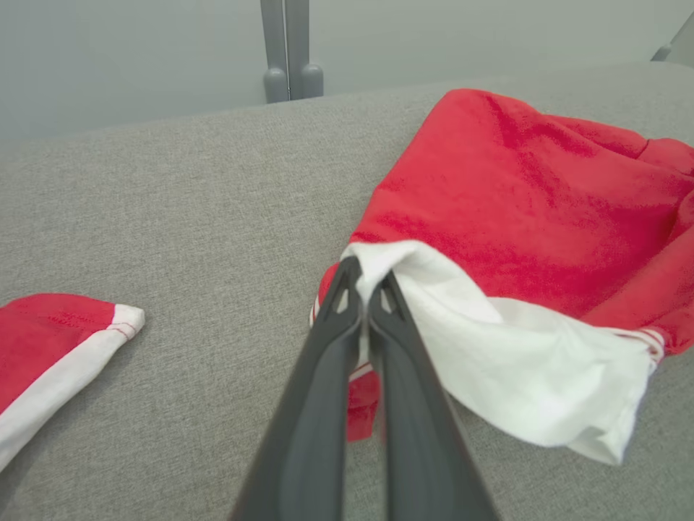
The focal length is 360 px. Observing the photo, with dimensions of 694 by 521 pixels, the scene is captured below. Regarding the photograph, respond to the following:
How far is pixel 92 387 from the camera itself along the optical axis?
0.187 metres

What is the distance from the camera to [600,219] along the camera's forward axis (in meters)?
0.257

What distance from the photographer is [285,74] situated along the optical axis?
602mm

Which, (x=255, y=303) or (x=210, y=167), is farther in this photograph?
(x=210, y=167)

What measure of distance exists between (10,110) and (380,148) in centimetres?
57.5

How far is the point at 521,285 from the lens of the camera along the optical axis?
8.92 inches

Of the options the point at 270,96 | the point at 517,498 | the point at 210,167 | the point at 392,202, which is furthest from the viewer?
the point at 270,96

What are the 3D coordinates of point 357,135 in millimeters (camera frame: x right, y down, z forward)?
(10, -115, 319)

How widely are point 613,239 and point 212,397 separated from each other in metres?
0.288

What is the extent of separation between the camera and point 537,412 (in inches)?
4.28

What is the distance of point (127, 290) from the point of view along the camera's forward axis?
0.217 meters

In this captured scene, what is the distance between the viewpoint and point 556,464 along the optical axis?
190 mm

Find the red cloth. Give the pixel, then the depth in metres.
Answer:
(541, 195), 0.265 metres

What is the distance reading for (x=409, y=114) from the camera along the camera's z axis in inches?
13.76

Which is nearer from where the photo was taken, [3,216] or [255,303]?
[255,303]

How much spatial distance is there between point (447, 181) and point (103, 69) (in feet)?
1.786

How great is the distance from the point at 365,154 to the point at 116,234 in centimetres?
19.9

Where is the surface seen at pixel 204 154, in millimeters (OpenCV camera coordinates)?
(-119, -88, 291)
